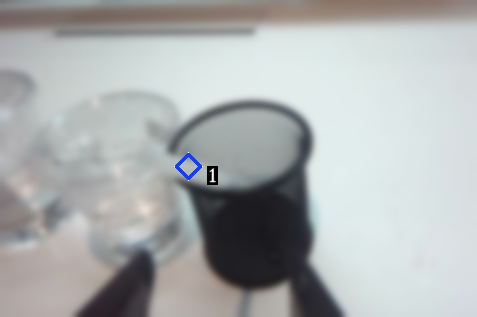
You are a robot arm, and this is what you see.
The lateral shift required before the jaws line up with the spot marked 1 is 3.5 cm to the left.
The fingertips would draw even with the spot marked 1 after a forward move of 11.2 cm.
